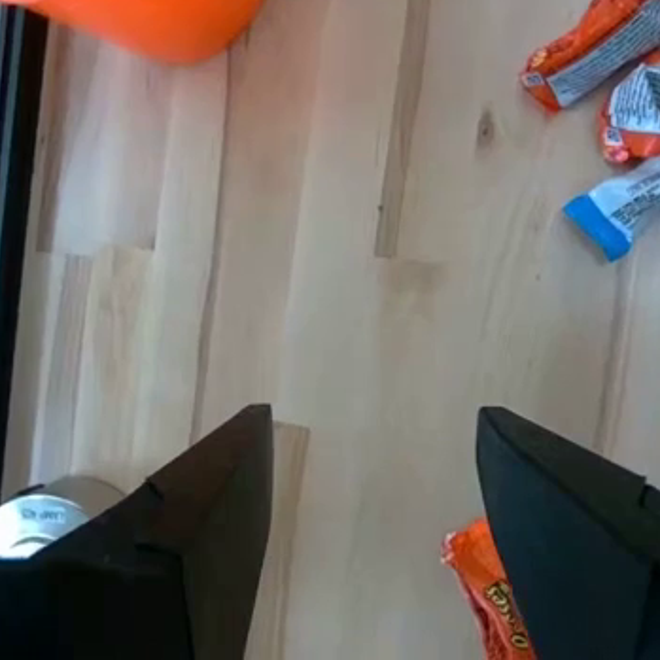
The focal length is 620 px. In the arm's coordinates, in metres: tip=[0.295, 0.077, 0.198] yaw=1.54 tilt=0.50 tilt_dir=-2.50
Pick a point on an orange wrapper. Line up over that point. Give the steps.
Orange wrapper: pixel (469, 549)
Where the gripper would land: (478, 377)
Gap right in the image ≈ -0.003 m
Gap up in the image ≈ -0.082 m
Image right, in the arm's axes = (cos(yaw), sin(yaw)) = (cos(1.54), sin(1.54)) = (0.031, 1.000)
Image up, in the arm's axes = (-sin(yaw), cos(yaw)) = (-1.000, 0.031)
Move = gap right × image right + gap up × image up = -0.003 × (0.031, 1.000) + (-0.082) × (-1.000, 0.031) = (0.082, -0.006) m
Target = tip + move = (0.295, 0.077) + (0.082, -0.006) = (0.377, 0.071) m
Length of the move = √(0.082² + (-0.006)²) = 0.082 m
Lined up already (within 0.02 m)? 0.082 ≥ 0.02, so no
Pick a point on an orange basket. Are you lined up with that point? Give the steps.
Orange basket: pixel (174, 17)
Where the gripper would land: (478, 377)
Gap right in the image ≈ -0.131 m
Gap up in the image ≈ 0.173 m
Image right, in the arm's axes = (cos(yaw), sin(yaw)) = (cos(1.54), sin(1.54)) = (0.031, 1.000)
Image up, in the arm's axes = (-sin(yaw), cos(yaw)) = (-1.000, 0.031)
Move = gap right × image right + gap up × image up = -0.131 × (0.031, 1.000) + 0.173 × (-1.000, 0.031) = (-0.177, -0.126) m
Target = tip + move = (0.295, 0.077) + (-0.177, -0.126) = (0.118, -0.049) m
Length of the move = √((-0.177)² + (-0.126)²) = 0.217 m
Lined up (within 0.02 m)? 0.217 ≥ 0.02, so no
